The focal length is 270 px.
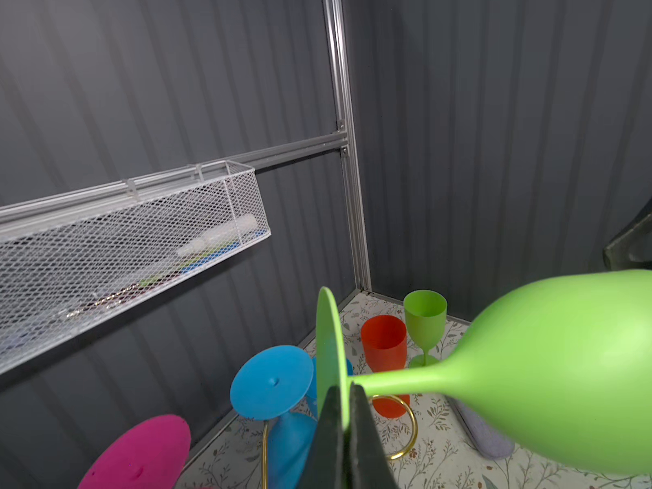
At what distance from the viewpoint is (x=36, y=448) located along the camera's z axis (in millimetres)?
395

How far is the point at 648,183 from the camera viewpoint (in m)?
0.422

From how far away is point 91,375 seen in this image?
1.401 ft

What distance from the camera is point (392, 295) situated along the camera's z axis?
900 millimetres

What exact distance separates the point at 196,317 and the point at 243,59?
0.464m

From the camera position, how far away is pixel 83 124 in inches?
14.93

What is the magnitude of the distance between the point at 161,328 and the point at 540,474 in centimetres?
64.4

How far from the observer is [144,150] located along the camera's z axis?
433 mm

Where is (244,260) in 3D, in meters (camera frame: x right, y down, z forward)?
(-0.169, 0.032, 0.595)

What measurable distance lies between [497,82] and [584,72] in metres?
0.130

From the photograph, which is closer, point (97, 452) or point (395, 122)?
point (97, 452)

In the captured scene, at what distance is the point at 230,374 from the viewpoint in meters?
0.612

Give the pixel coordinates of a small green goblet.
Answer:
[424,313]

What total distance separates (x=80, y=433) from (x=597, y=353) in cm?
60.9

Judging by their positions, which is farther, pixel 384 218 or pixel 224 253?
pixel 384 218

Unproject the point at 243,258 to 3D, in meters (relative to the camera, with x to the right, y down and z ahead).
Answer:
(-0.171, 0.027, 0.594)

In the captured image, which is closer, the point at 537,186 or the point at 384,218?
the point at 537,186

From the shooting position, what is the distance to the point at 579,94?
43.9cm
